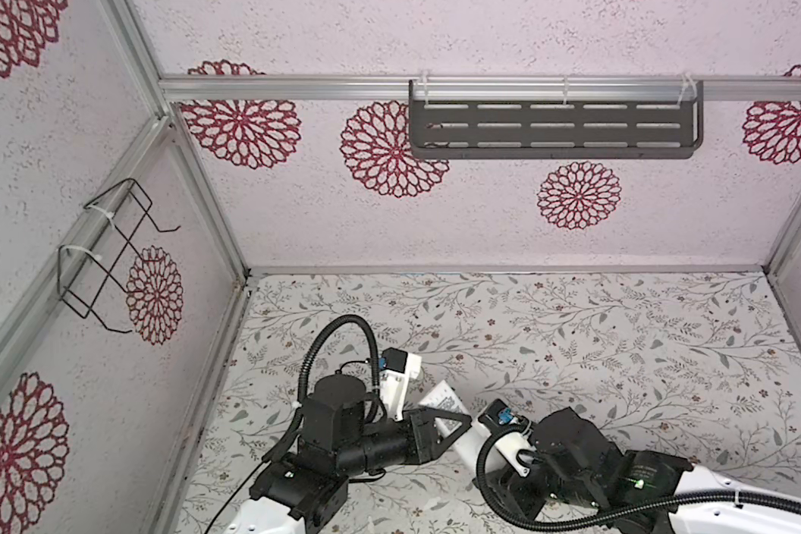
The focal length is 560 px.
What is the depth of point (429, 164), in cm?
108.3
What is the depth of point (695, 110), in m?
0.937
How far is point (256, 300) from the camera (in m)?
1.192
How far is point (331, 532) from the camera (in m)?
0.873
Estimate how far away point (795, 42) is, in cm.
90.9
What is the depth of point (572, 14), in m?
0.874
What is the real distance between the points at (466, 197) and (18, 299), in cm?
73.6
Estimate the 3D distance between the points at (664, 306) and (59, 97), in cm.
106.4
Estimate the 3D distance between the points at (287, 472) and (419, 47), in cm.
68.8
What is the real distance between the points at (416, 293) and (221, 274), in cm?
42.9
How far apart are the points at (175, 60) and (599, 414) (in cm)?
92.9
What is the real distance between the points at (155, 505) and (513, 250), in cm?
83.6
